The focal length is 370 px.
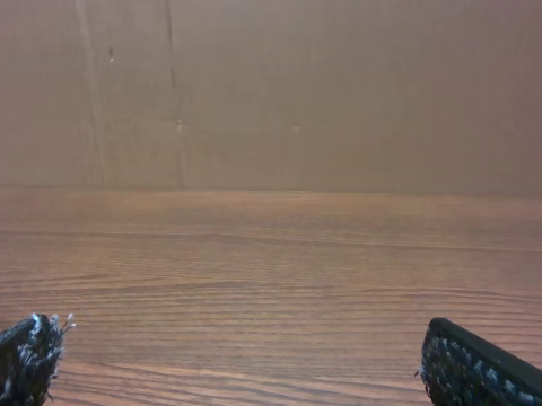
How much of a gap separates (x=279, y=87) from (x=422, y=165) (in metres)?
0.269

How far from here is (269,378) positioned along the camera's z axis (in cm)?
29.8

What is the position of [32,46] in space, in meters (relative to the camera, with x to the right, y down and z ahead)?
(-0.381, -0.250, 0.553)

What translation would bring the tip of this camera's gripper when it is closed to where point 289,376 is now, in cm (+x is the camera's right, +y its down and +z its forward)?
(2.2, 10.7, 20.5)

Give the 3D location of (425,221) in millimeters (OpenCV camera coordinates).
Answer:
(222, 27, 545)

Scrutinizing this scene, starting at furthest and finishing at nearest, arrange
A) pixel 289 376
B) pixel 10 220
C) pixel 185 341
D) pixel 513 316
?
pixel 10 220 → pixel 513 316 → pixel 185 341 → pixel 289 376

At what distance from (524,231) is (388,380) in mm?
352

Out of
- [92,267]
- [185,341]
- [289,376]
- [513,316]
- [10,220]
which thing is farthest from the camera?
[10,220]

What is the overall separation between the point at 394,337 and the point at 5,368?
329mm

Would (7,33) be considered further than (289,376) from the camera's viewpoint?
Yes

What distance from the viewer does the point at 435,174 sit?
0.625m

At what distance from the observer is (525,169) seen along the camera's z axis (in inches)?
24.34

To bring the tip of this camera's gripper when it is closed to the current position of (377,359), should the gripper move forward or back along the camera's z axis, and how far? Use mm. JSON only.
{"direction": "forward", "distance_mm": 223}

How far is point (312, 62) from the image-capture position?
557 mm

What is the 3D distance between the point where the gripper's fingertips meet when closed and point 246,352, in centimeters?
24.7

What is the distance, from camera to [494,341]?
33.9 cm

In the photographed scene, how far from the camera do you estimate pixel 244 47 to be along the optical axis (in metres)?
0.550

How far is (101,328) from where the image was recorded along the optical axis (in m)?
0.340

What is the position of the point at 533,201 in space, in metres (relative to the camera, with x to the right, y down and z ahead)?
(0.419, -0.003, 0.610)

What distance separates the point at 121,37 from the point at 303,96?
11.64 inches

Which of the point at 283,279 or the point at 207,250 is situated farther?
the point at 207,250

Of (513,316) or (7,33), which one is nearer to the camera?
(513,316)

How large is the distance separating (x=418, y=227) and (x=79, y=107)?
0.567 m

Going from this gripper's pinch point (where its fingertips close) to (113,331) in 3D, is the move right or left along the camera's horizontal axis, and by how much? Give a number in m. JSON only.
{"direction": "left", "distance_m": 0.143}

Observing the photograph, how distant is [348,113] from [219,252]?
0.303 m

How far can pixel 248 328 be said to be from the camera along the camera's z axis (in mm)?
346

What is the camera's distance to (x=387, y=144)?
60.6cm
